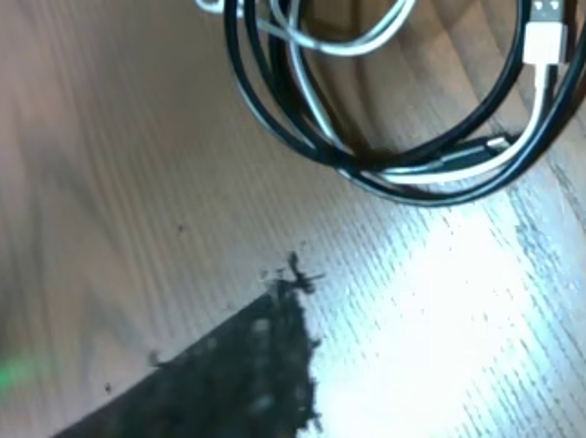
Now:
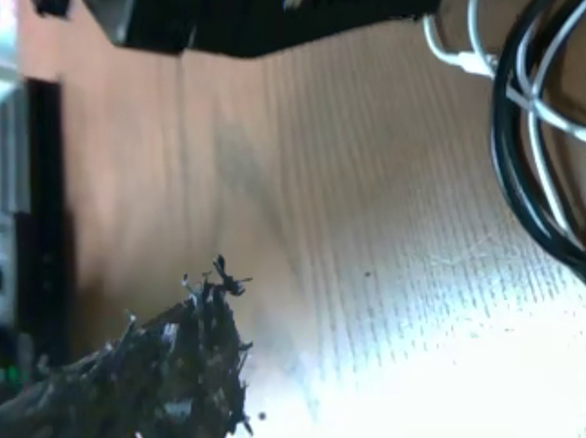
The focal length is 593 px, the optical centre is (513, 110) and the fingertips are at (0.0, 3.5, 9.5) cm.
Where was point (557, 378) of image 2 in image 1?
[350, 273]
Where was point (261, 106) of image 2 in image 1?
[57, 95]
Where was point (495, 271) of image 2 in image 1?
[287, 194]
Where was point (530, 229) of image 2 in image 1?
[295, 147]
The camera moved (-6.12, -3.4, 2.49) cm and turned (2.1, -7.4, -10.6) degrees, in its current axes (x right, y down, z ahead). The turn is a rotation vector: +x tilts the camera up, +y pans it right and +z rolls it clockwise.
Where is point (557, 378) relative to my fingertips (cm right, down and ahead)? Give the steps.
Match in image 1: (350, 273)
Lens distortion: small
Corrected for the turn = (350, 273) rotated by (-2.1, 7.4, 10.6) degrees = (400, 266)
Disparity in x = 400 − 557 = -157 px
Pixels from centre = 400 − 513 = -113 px
Depth = (focal length × move right − pixels from centre × move ahead) / disparity = (593 × (-6.12) − (-113) × 2.49) / (-157) = (-3629.16 − (-281.37)) / (-157) = -3347.79 / (-157) = 21.3 cm
Right of the camera = (x − centre x) × depth / focal length = (557 − 513) × 21.3 / 593 = 1.6 cm
Down from the camera = (y − centre y) × depth / focal length = (378 − 110) × 21.3 / 593 = 9.6 cm
From the fingertips = (right, down, depth) − fingertips = (1.6, 9.6, 21.3) − (0.0, 3.5, 9.5) = (1.6, 6.1, 11.8) cm
Is that point where the fingertips would close? no
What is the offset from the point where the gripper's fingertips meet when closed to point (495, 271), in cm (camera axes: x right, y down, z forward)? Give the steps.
Match in image 1: (287, 194)
Lens distortion: small
Corrected for the turn = (287, 194) rotated by (-2.1, 7.4, 10.6) degrees = (357, 178)
Disparity in x = 357 − 495 = -138 px
Pixels from centre = 357 − 513 = -156 px
Depth = (focal length × move right − pixels from centre × move ahead) / disparity = (593 × (-6.12) − (-156) × 2.49) / (-138) = (-3629.16 − (-388.44)) / (-138) = -3240.72 / (-138) = 23.5 cm
Right of the camera = (x − centre x) × depth / focal length = (495 − 513) × 23.5 / 593 = -0.7 cm
Down from the camera = (y − centre y) × depth / focal length = (271 − 110) × 23.5 / 593 = 6.4 cm
From the fingertips = (right, down, depth) − fingertips = (-0.7, 6.4, 23.5) − (0.0, 3.5, 9.5) = (-0.7, 2.9, 14.0) cm
Is that point where the fingertips would close? no
